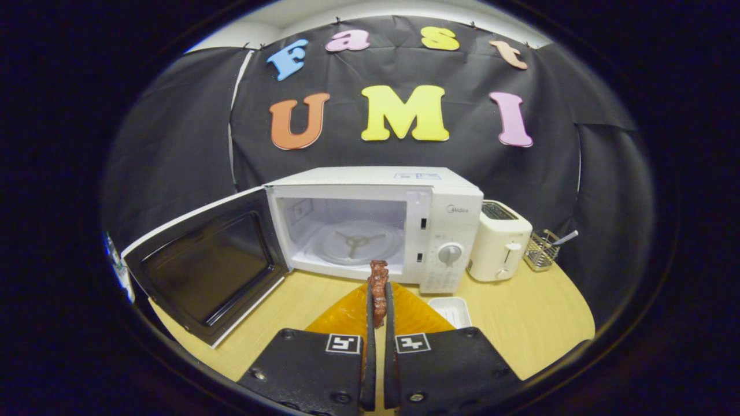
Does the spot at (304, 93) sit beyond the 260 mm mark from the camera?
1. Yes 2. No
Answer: 1.
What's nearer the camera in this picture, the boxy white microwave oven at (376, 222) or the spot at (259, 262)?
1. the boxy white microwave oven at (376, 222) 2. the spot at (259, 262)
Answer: 2.
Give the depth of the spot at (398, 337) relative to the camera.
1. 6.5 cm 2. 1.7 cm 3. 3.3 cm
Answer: 1.
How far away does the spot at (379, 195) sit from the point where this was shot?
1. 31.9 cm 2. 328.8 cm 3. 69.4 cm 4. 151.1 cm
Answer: 1.
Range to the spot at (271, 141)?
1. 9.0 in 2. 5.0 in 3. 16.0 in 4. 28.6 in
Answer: 4.
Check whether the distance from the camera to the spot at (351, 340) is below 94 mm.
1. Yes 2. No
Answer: 1.
